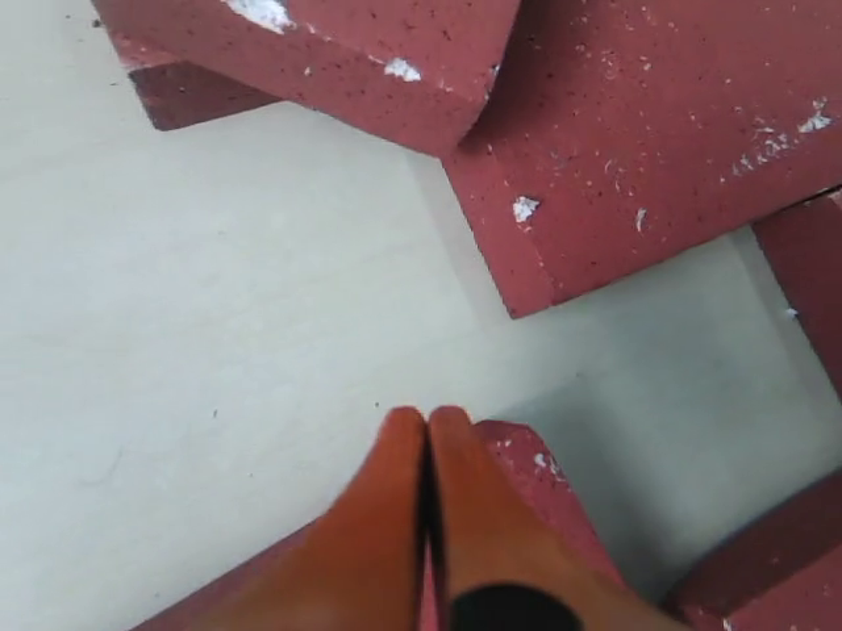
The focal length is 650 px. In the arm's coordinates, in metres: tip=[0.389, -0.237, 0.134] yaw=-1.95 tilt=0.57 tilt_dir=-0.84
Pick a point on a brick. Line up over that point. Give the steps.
Brick: at (647, 128)
Spot straight below the gripper: (324, 418)
Error right in the image ≈ 0.113 m
Error up in the image ≈ 0.110 m
Image right, in the arm's axes = (cos(yaw), sin(yaw)) = (cos(-1.95), sin(-1.95)) = (-0.370, -0.929)
Image up, in the arm's axes = (-sin(yaw), cos(yaw)) = (0.929, -0.370)
Move = error right × image right + error up × image up = 0.113 × (-0.370, -0.929) + 0.110 × (0.929, -0.370) = (0.060, -0.146) m
Target = tip + move = (0.389, -0.237) + (0.060, -0.146) = (0.449, -0.383) m
Length of the move = √(0.060² + (-0.146)²) = 0.158 m
Lined up to begin with (within 0.02 m)? 0.158 ≥ 0.02, so no
